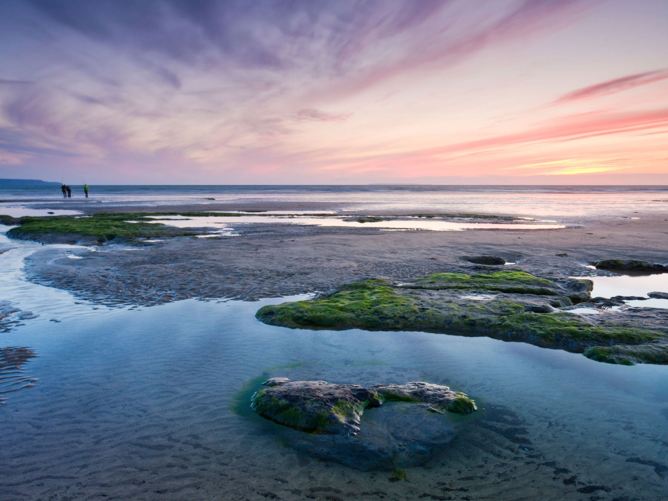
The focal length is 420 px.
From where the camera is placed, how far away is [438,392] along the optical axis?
6855 mm

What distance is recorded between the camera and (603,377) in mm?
7985

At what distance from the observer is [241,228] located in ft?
104

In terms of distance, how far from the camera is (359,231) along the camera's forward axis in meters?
29.4

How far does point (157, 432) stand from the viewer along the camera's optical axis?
5659 mm

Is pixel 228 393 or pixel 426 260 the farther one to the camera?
pixel 426 260

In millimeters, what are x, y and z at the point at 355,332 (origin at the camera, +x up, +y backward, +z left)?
(-1994, -10071, -494)

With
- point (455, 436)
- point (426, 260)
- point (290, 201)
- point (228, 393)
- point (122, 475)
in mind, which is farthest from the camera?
point (290, 201)

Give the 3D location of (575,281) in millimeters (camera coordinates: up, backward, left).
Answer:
(-1025, -14070, -7758)

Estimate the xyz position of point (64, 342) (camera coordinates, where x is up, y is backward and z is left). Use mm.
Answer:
(-2026, -8907, 5955)

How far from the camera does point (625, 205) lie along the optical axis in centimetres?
5926

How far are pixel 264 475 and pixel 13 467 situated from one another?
307cm

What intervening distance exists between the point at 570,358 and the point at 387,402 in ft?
15.2

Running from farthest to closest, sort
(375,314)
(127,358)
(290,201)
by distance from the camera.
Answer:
(290,201) → (375,314) → (127,358)

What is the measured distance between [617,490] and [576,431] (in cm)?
129

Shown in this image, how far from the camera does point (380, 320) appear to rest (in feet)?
34.6

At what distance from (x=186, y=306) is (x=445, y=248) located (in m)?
14.4

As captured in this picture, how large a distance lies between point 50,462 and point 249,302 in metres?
7.69

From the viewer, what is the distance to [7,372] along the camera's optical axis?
7380 mm

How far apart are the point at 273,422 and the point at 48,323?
7.38 m

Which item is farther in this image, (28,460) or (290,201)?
(290,201)

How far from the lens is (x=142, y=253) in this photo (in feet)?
66.0

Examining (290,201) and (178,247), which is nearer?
(178,247)
